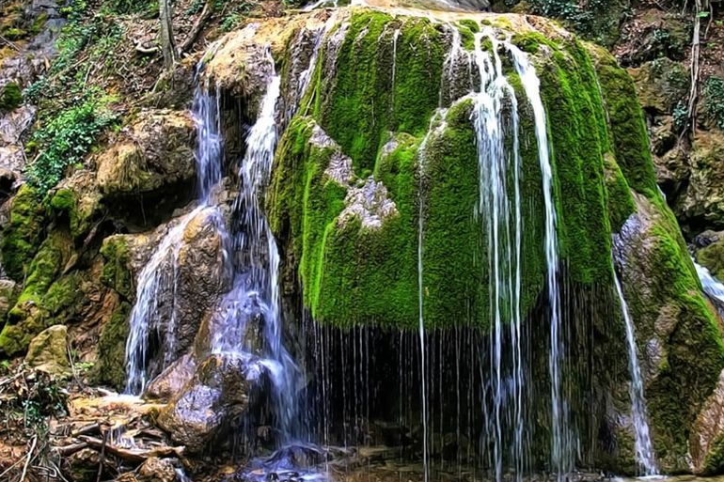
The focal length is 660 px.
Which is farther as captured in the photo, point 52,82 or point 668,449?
point 52,82

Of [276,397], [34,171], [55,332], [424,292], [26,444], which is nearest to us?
[26,444]

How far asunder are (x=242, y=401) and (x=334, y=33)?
434 centimetres

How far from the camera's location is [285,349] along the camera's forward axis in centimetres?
823

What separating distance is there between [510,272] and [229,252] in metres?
4.18

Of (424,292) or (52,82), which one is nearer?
(424,292)

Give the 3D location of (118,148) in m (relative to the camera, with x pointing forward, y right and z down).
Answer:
(10.42, -3.69, -1.42)

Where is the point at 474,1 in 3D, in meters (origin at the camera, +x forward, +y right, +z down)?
(13.19, 2.31, -4.93)

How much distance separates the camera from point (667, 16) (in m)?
12.4

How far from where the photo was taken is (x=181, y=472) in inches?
270

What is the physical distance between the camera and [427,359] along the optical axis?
659cm

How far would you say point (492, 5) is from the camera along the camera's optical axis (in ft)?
45.5

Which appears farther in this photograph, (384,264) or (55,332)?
(55,332)

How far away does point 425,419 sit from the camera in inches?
270

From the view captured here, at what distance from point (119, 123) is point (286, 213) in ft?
17.7

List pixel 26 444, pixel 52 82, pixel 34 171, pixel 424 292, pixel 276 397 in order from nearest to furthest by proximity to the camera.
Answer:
pixel 26 444
pixel 424 292
pixel 276 397
pixel 34 171
pixel 52 82

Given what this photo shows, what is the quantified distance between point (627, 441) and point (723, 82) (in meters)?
7.39

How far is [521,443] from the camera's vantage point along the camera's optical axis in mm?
6740

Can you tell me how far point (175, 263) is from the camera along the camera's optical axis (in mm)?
9031

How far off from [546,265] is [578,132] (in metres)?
1.58

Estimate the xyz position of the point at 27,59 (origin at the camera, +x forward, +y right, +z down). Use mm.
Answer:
(14290, -6923, -3803)

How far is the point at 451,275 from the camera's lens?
642cm

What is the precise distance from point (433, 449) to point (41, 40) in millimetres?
13047
